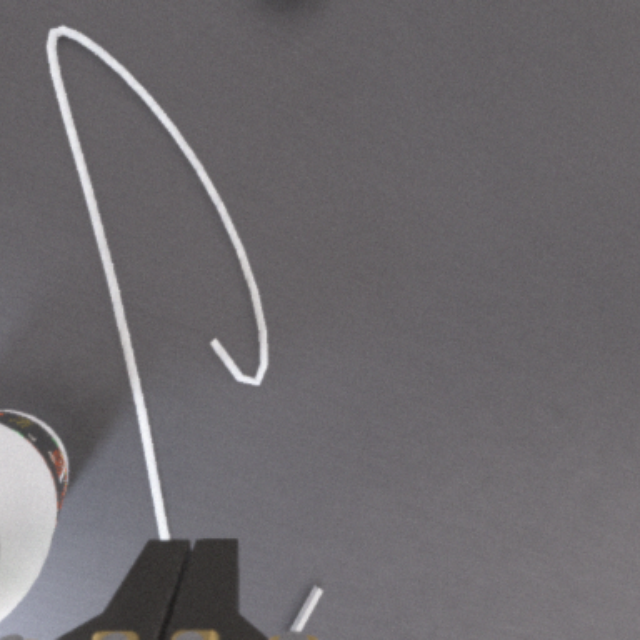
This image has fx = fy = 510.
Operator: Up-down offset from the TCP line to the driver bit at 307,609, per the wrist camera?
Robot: I'd say 7.0 centimeters down.
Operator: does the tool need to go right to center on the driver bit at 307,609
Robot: yes
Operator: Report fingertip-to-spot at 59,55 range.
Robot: The fingertips are 18.3 centimeters from the spot at 59,55.
